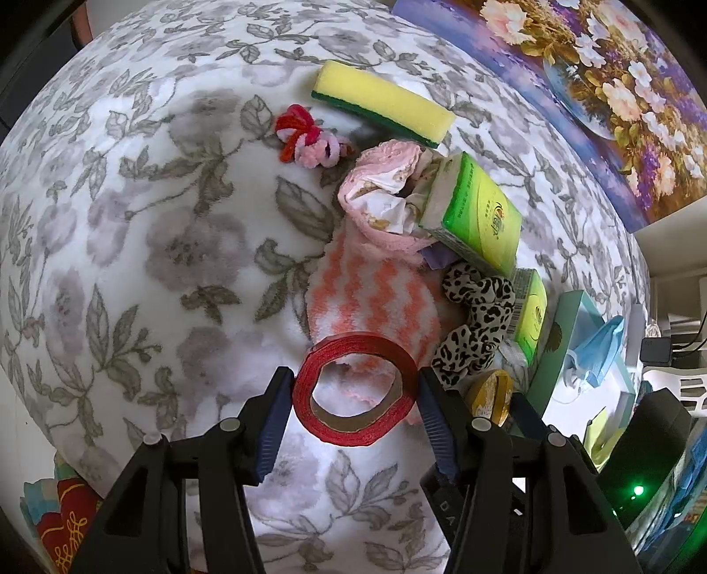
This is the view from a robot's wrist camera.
Q1. How far does the red ribbon roll seen at x=353, y=388 lie from the point of view of this shot?
A1. I'd estimate 15.8 cm.

Q2. Say the depth of the pink cloth seen at x=379, y=180.
A2. Maybe 12.9 cm.

Q3. Camera-to-yellow sponge seen at x=382, y=102 range?
A3. Somewhere near 13.3 cm.

Q4. Is the point at x=165, y=205 less than 40 cm out from the lens? Answer yes or no.
A4. yes

Q5. Could you estimate how far the point at x=212, y=243 is from the camera?
A5. The depth is 14.9 cm.

Q6. Work out how far the point at x=315, y=287 is from the camera's viewpoint.
A6. About 15.3 cm from the camera.

Q7. Which lies at a shorter distance from the camera: the point at x=286, y=97 or the point at x=420, y=387?
A7. The point at x=420, y=387 is closer to the camera.

Q8. The point at x=291, y=273 — depth?
A8. 15.9 cm or so.

